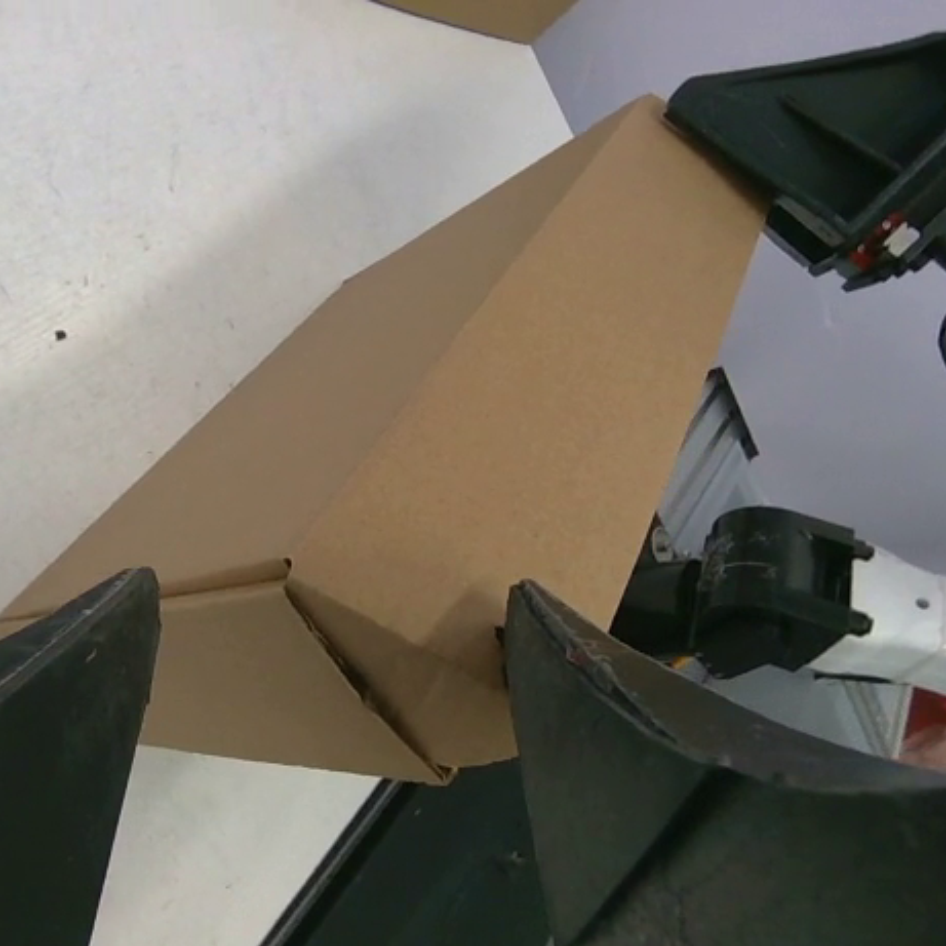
Question: The cardboard at x=464, y=431 within 0.03 meters of the fingers' ends?
Answer: No

